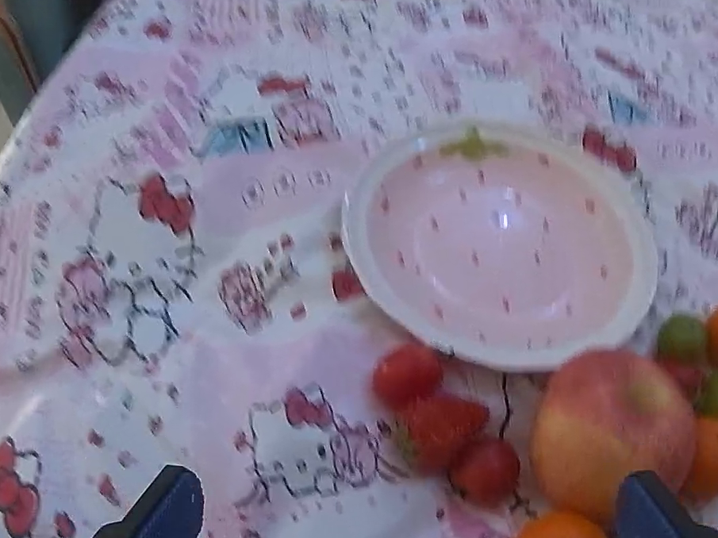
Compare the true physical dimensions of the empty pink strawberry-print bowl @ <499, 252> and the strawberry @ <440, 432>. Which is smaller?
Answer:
The strawberry
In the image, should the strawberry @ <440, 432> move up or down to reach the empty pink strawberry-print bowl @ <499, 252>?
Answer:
Up
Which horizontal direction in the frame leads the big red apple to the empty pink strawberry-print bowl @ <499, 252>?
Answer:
Left
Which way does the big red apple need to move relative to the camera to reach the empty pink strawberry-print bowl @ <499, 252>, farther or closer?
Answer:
Farther
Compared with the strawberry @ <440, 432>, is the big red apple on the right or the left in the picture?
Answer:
Right
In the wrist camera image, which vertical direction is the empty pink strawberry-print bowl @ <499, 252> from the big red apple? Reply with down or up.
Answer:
Up
